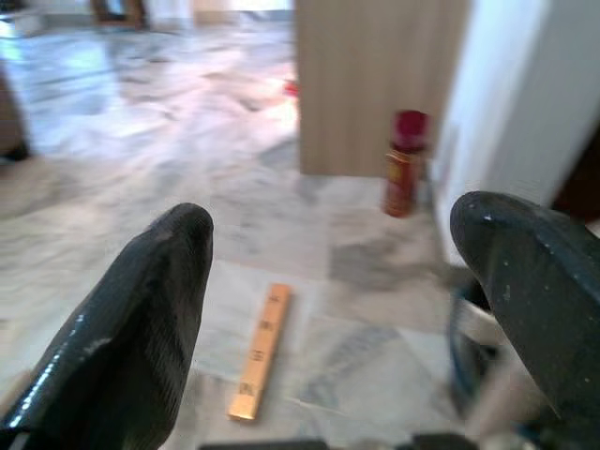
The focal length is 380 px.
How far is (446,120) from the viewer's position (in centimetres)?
111.3

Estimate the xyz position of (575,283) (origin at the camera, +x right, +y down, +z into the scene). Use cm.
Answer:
(4.5, 1.0, 6.1)

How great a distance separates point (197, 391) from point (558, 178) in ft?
2.89

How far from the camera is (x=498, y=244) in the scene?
0.265ft

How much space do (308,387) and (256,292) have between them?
28.4 centimetres

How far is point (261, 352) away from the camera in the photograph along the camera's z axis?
83.1 cm

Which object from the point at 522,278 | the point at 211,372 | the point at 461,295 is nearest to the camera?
the point at 522,278

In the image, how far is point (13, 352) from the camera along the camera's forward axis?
0.89 m

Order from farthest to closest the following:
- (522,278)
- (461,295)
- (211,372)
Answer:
(211,372) → (461,295) → (522,278)

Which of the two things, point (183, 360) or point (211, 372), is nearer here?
point (183, 360)

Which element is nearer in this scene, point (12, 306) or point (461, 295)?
point (461, 295)

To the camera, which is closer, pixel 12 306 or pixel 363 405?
pixel 363 405

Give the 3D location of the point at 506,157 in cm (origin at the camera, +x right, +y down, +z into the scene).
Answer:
(41.3, -12.3, 75.4)

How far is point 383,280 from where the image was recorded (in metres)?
1.00

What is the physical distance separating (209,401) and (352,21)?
1.02m

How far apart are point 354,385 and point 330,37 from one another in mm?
914

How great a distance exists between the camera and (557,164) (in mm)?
749

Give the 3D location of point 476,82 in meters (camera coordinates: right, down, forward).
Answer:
(0.409, -0.317, 0.873)

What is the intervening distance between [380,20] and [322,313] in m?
0.79

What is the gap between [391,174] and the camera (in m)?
1.12

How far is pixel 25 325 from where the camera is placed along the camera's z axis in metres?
0.94

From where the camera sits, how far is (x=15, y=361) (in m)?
0.87

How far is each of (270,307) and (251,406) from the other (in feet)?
0.75
